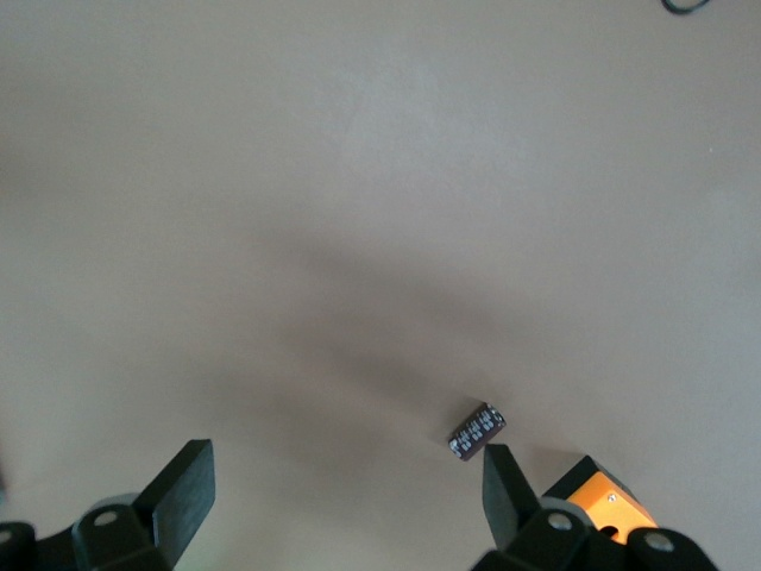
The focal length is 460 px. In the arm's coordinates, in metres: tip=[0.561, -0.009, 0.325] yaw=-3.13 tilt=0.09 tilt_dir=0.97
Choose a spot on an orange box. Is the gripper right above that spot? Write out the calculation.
Orange box: at (601, 506)
Going straight down, the gripper lands at: (386, 284)
Error right in the picture ≈ 0.215 m
Error up in the picture ≈ -0.218 m
Picture right, in the arm's axes = (cos(yaw), sin(yaw)) = (cos(-3.13), sin(-3.13)) = (-1.000, -0.012)
Picture up, in the arm's axes = (-sin(yaw), cos(yaw)) = (0.012, -1.000)
Move = error right × picture right + error up × picture up = 0.215 × (-1.000, -0.012) + (-0.218) × (0.012, -1.000) = (-0.218, 0.215) m
Goal = tip + move = (0.561, -0.009) + (-0.218, 0.215) = (0.343, 0.206) m
Length of the move = √((-0.218)² + 0.215²) = 0.306 m
Lined up (within 0.02 m)? 0.306 ≥ 0.02, so no
